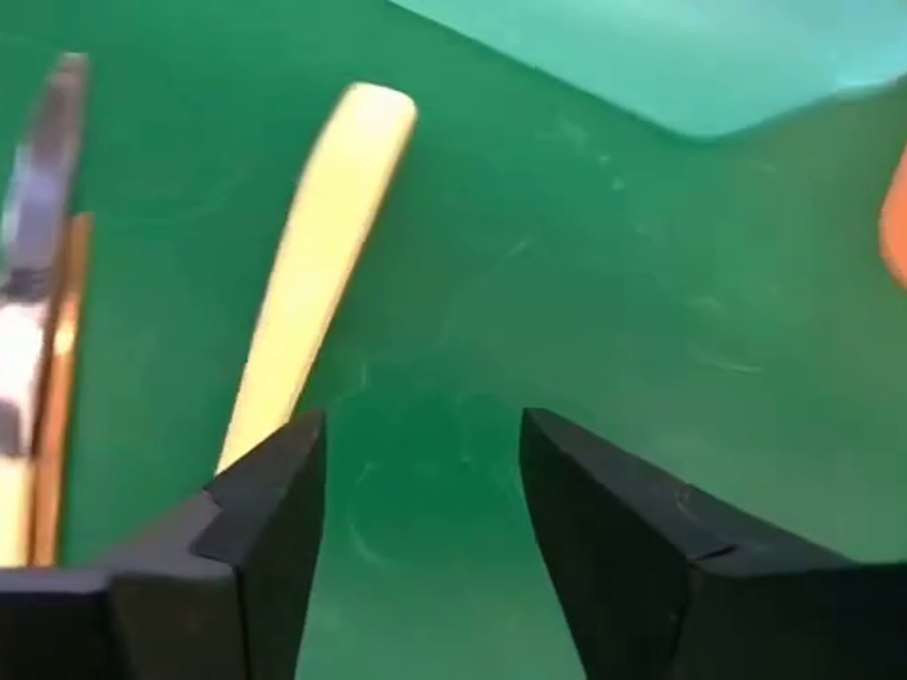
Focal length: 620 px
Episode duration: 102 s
Please estimate how far the cream handle at column 314, row 265 lies ahead of the gripper tips along its pointing axis. A rough figure will do.
About 49 mm.
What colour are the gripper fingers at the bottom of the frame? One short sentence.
The gripper fingers are black.
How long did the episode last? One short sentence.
The episode lasted 102 s.
How much up or down, in end-effector terms, separates the jaws' aim from the cream handle at column 314, row 265? A rough figure will do.
Up 20 mm.
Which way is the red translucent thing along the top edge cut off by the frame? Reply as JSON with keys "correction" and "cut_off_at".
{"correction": "the translucent thing along the top edge is teal, not red", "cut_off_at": "top and right"}
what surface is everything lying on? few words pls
A smooth green surface
